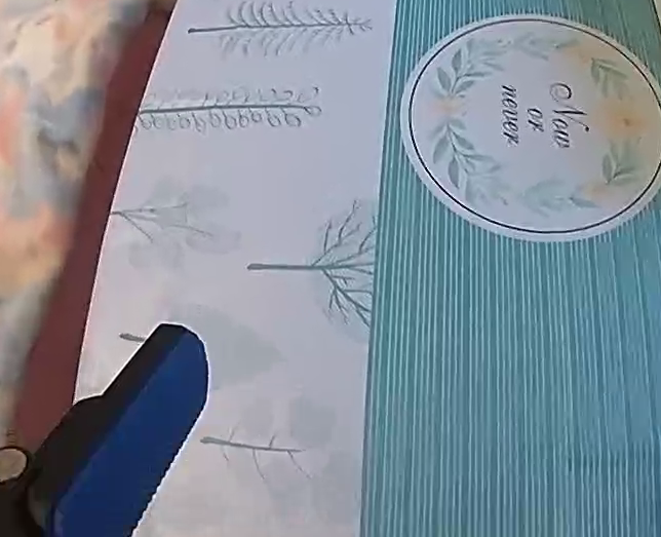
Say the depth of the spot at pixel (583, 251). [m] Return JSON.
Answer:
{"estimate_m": 0.396}
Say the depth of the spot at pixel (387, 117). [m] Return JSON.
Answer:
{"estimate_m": 0.456}
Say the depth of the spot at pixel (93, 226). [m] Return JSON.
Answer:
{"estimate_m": 0.637}
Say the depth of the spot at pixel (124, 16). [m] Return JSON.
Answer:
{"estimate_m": 0.670}
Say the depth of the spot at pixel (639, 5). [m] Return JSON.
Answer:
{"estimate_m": 0.462}
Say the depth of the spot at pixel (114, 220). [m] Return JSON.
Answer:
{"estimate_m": 0.459}
